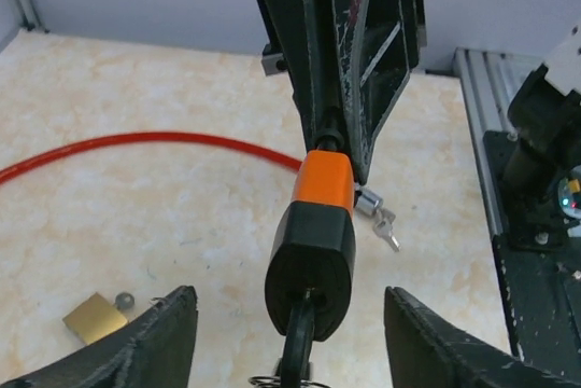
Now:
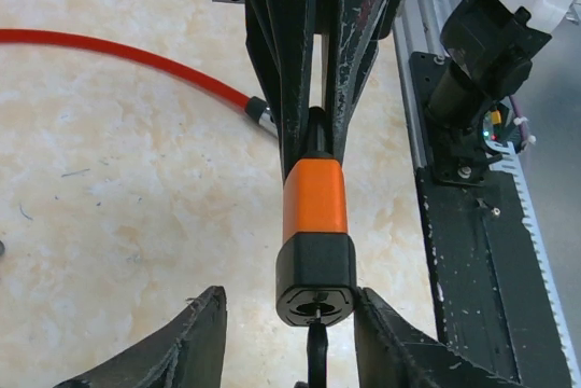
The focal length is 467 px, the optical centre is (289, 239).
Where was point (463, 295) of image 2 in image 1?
[545, 356]
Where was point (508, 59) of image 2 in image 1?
[571, 133]
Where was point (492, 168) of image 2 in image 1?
[571, 234]
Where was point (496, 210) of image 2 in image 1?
[578, 274]
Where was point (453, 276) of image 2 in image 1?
[534, 337]
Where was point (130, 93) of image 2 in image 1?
[236, 176]
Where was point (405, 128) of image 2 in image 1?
[480, 199]
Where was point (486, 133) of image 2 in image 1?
[565, 201]
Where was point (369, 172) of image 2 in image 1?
[446, 240]
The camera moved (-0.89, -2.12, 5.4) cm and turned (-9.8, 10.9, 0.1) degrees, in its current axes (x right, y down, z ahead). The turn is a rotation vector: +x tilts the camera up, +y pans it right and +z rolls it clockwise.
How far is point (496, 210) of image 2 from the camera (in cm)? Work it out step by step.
Match in image 1: (578, 274)
Lens distortion: small
Without the rotation = (578, 274) rotated by (9.8, -10.9, -0.1) degrees = (467, 194)
Disparity in x = 467 - 496 = -29 px
Pixels from centre = 467 - 289 = 178 px
Depth = (focal length * move right - pixels from centre * move ahead) / disparity = (467 * (-0.89) - 178 * 5.4) / (-29) = (-415.63 - 961.2) / (-29) = -1376.83 / (-29) = 47.5 cm
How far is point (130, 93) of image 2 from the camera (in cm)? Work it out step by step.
Match in image 1: (236, 176)
Lens distortion: small
Without the rotation = (236, 176) rotated by (9.8, -10.9, -0.1) degrees = (138, 87)
Disparity in x = 138 - 130 = 8 px, too small to triangulate
Depth by eye: about 46.8 cm
